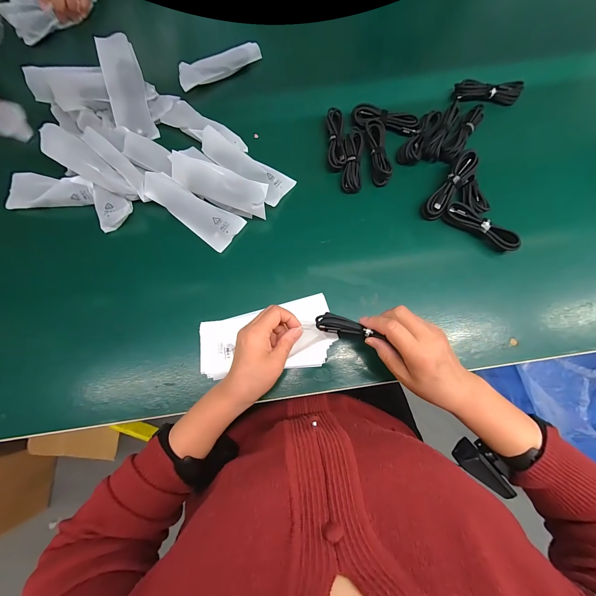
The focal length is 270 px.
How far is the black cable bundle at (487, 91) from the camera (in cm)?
46.1
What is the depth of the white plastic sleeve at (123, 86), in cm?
43.5
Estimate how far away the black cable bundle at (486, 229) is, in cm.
40.1
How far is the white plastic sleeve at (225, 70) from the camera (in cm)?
47.9
